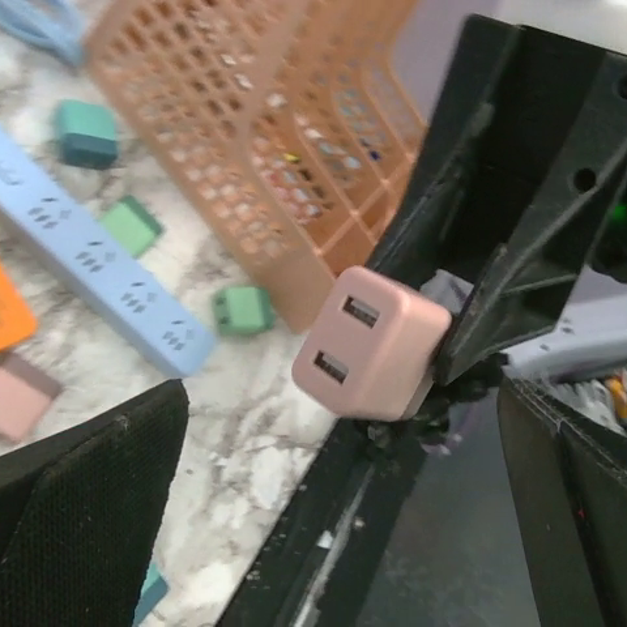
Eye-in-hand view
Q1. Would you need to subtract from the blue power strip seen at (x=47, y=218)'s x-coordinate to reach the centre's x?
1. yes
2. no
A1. 2

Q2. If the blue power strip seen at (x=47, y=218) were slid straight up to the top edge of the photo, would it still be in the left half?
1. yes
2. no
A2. 1

